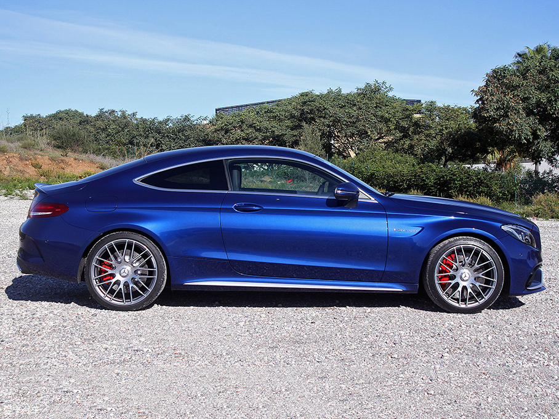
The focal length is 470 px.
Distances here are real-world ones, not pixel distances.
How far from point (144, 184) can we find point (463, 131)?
31968 mm

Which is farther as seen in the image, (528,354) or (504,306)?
(504,306)

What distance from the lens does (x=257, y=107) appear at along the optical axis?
49656mm

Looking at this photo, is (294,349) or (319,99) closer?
(294,349)

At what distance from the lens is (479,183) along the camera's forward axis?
14828 millimetres

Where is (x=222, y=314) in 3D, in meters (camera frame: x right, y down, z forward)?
(-0.55, 1.02, 4.55)

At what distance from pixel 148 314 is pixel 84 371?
4.11 ft

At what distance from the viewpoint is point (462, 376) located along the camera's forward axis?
3.26m

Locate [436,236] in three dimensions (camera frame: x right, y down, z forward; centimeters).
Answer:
(152, 26, 455)

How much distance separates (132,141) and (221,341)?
42820 mm

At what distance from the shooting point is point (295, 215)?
14.8 feet

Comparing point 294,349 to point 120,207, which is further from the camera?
point 120,207

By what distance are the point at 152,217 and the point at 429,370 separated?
2783 mm

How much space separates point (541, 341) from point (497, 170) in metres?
14.8

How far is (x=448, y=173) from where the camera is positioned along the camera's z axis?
15594mm

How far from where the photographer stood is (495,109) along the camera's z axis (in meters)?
18.7

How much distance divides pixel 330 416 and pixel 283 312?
6.33 ft

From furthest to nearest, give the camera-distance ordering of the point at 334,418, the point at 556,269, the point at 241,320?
the point at 556,269, the point at 241,320, the point at 334,418

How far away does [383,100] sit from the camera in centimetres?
4331

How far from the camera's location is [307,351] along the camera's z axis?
3674 millimetres

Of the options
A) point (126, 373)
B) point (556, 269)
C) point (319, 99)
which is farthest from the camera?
point (319, 99)

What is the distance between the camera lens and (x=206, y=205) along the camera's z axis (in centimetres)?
456

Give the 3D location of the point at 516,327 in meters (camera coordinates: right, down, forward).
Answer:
(2.16, 1.07, 4.28)
